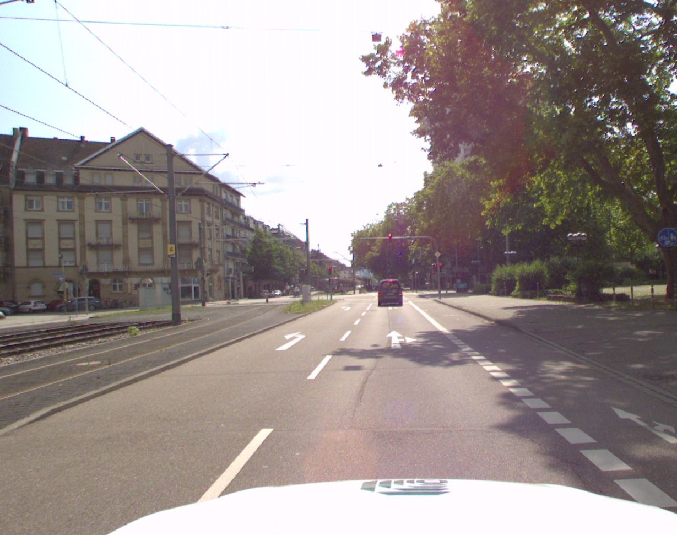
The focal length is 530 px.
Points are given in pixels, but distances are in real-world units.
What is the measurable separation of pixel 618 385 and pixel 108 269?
2995 inches

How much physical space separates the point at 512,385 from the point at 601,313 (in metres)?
13.4

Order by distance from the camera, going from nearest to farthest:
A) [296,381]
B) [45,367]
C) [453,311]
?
1. [296,381]
2. [45,367]
3. [453,311]

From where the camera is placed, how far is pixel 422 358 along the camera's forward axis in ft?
34.4

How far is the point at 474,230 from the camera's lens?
71.7m

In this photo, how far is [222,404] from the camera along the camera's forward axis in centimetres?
695

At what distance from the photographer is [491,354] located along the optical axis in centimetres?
1078

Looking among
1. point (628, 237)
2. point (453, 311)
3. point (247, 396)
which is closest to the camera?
point (247, 396)

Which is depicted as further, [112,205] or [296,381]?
[112,205]

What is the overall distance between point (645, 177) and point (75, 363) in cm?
2846

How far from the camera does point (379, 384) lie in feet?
26.1

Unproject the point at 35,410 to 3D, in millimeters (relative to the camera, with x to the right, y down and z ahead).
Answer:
(-3499, 1669, 6695)

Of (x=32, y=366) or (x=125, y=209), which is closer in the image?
(x=32, y=366)

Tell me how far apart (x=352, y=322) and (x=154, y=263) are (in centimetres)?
6066

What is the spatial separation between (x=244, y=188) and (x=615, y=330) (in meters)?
16.0

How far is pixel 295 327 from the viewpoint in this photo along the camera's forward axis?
20052mm

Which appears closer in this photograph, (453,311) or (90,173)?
(453,311)

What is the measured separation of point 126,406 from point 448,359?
579 cm

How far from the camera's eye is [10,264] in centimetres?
7171

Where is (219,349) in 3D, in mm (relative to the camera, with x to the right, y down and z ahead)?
(-2769, 1949, 13267)

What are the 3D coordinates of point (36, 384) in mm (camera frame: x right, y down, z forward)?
(-4771, 1869, 9160)

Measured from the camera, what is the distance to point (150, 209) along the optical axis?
77.5 metres

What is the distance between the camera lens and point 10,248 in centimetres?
7175
